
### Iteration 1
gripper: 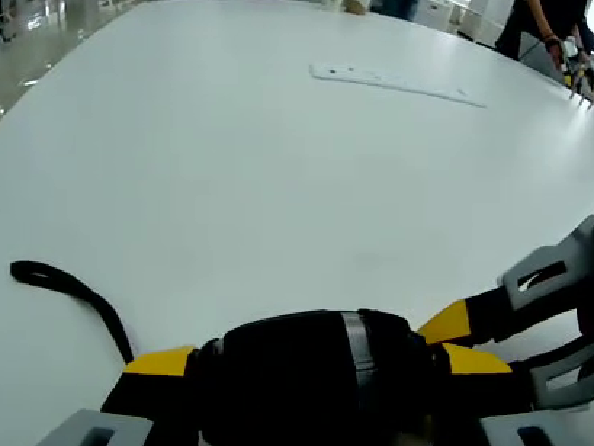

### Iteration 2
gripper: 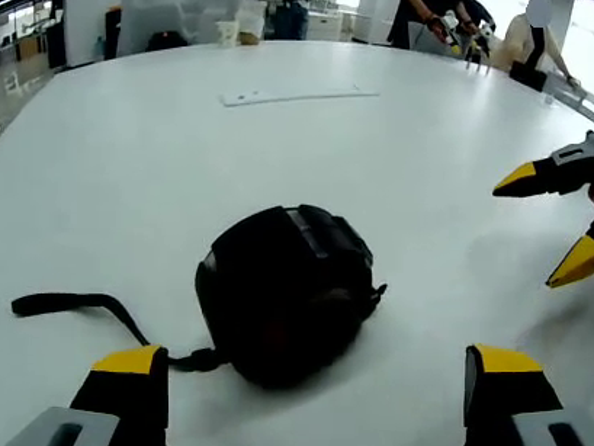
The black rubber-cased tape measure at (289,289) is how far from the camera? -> 4.6 inches
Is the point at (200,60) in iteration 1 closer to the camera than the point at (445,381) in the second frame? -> No
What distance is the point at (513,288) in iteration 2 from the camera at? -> 8.4 inches
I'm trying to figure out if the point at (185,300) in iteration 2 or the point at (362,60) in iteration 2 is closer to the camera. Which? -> The point at (185,300) in iteration 2
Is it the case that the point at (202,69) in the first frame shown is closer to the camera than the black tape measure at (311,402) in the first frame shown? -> No
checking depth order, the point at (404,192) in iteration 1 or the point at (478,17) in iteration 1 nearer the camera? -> The point at (404,192) in iteration 1
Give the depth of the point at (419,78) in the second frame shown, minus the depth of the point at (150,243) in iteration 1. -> 21.2 inches
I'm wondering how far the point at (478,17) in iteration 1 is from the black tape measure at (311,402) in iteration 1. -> 234.1 inches
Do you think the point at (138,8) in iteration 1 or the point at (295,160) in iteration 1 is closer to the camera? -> The point at (295,160) in iteration 1
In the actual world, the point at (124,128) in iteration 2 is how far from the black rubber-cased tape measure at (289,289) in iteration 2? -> 15.6 inches
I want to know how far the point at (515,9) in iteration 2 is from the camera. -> 128.6 inches
